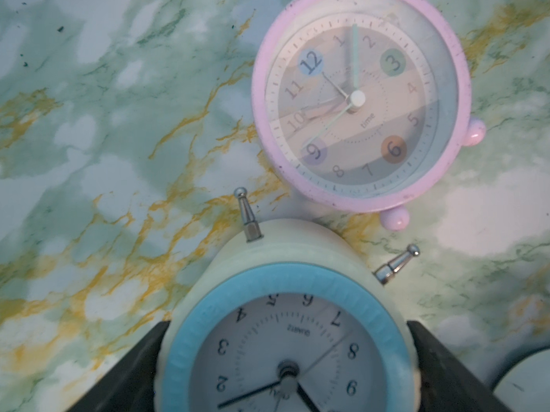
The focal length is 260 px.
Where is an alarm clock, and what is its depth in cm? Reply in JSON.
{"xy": [287, 353], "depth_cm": 8.5}
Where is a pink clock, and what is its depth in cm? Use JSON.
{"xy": [365, 124], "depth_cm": 11.1}
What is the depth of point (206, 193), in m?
0.129
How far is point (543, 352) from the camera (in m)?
0.132
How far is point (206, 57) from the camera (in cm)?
12.9
